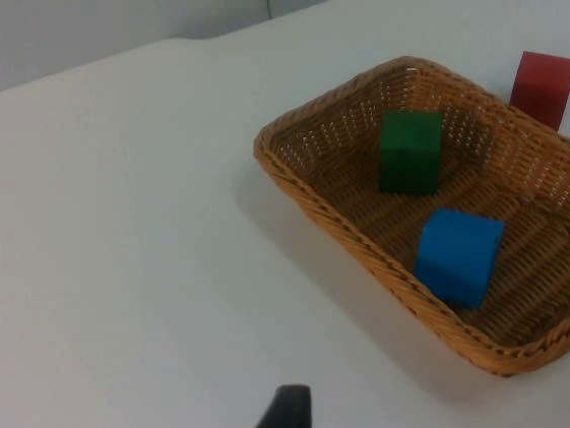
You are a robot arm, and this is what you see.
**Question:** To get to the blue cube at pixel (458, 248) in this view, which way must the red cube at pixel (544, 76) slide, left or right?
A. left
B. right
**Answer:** A

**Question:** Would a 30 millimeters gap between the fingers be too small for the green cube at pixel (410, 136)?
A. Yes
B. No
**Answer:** A

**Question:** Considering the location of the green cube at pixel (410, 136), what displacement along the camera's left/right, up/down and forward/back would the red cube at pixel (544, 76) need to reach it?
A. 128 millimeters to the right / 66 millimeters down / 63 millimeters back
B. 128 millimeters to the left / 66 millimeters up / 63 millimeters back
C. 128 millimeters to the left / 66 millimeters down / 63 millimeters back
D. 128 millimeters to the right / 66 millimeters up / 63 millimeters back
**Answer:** C

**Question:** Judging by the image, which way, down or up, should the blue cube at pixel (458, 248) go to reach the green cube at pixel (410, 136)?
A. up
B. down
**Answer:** A

